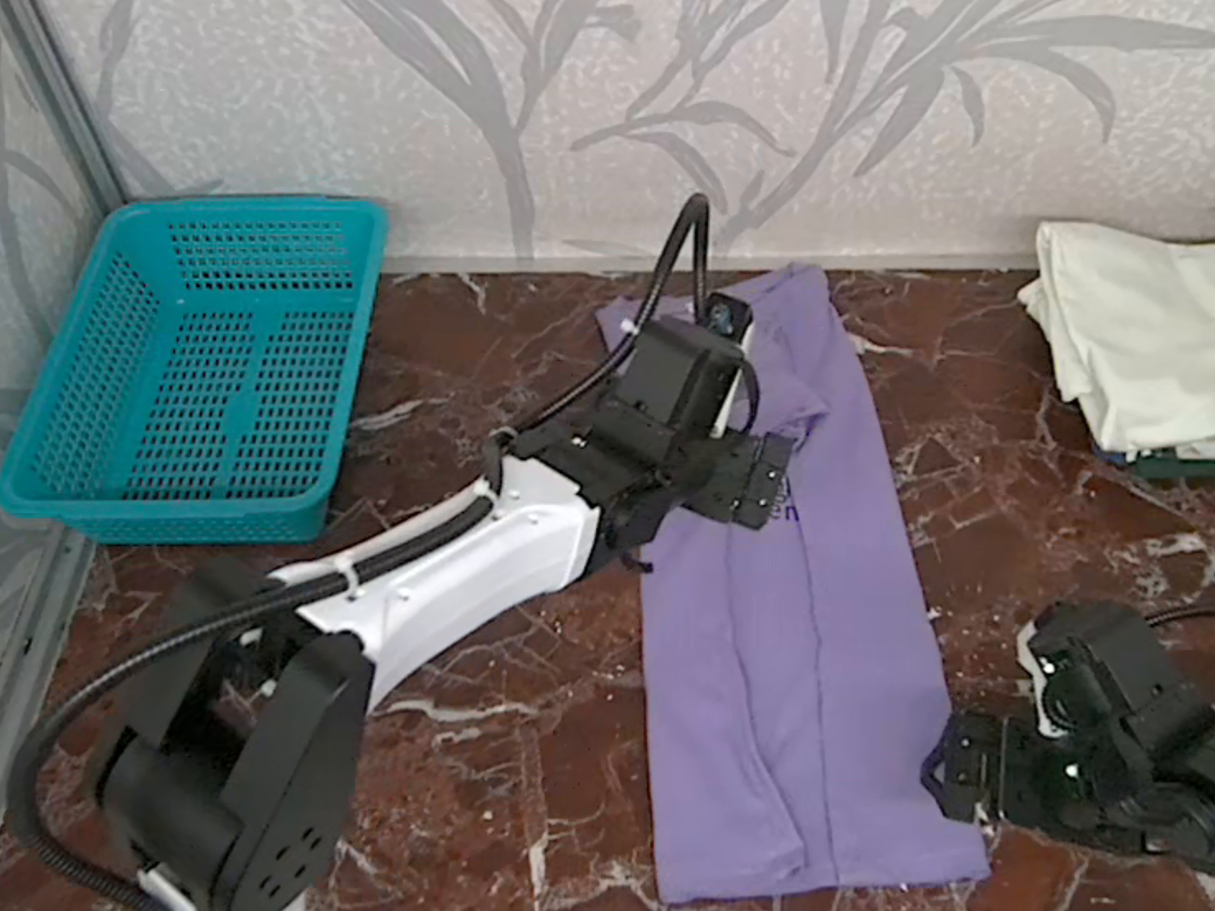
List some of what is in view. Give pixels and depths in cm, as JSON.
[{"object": "teal plastic basket", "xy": [205, 383], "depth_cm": 114.3}]
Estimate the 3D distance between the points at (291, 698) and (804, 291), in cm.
80.3
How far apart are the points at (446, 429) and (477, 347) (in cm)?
10.5
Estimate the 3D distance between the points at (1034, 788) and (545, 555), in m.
0.358
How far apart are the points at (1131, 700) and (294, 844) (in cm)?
43.3
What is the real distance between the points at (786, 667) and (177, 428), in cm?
59.5
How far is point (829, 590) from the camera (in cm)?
100.3
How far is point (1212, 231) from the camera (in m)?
1.261
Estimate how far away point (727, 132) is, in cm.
116.7
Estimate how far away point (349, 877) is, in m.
0.859
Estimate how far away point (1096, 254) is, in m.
1.123
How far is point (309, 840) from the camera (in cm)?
50.6
